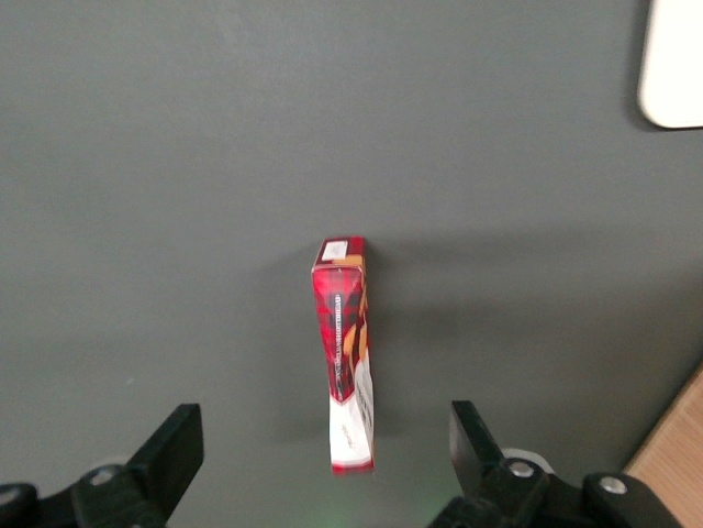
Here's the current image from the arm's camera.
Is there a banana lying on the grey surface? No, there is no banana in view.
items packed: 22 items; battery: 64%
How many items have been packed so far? So far, 22 items have been packed.
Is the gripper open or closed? The gripper is open, with its two black fingers spread apart.
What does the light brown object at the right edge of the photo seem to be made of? Wood or wood-look board
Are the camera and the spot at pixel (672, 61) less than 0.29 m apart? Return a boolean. False
